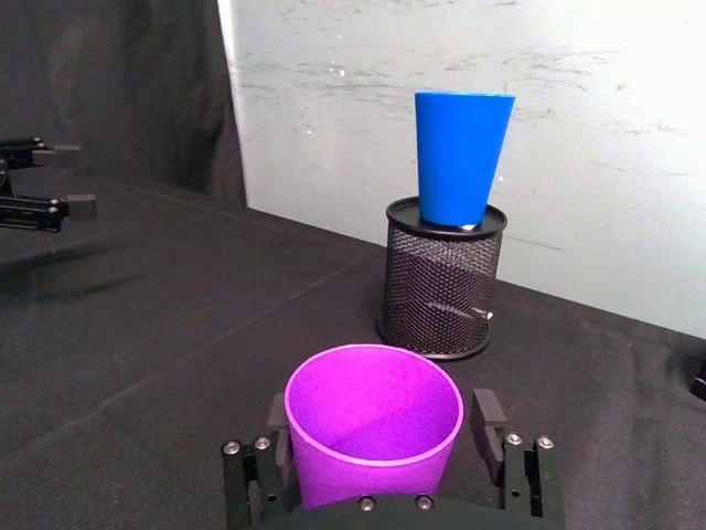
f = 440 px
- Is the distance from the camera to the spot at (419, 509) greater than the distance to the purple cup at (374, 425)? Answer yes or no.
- No.
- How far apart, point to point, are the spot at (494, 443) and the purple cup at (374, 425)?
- 6.5 cm.
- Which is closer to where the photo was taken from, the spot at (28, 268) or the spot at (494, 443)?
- The spot at (494, 443).
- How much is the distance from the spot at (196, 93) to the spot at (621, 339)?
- 87.4 cm.
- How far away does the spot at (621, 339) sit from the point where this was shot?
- 34.3 cm.
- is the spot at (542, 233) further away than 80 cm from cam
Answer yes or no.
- No.
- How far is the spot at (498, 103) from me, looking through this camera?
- 25.1 cm.
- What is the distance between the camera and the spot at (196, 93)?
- 89.4 cm.
